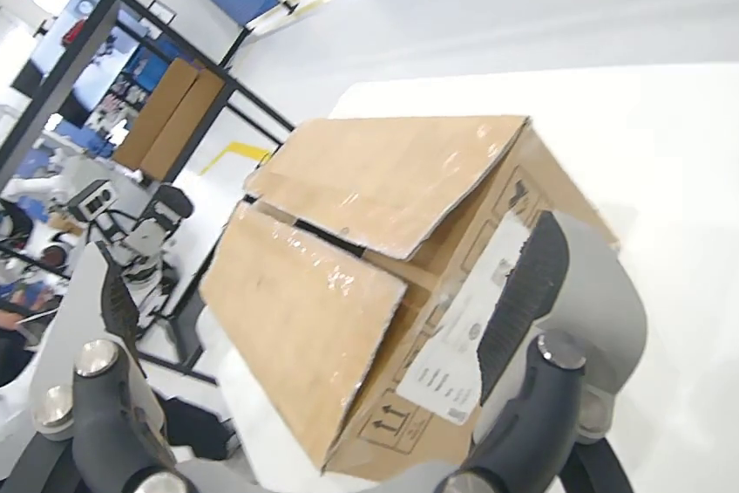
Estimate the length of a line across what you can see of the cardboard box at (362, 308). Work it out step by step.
True span ≈ 24.5 cm
Edges: (285, 420), (494, 117)
Span in the image = √((494 - 285)² + (420 - 117)²) = 368 px
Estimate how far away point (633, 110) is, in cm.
38.2
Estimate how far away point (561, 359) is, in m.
0.074
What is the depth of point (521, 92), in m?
0.504
